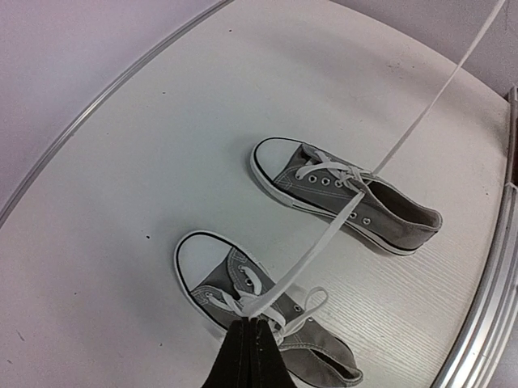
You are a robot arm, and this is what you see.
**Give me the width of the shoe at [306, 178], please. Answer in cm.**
6.7 cm

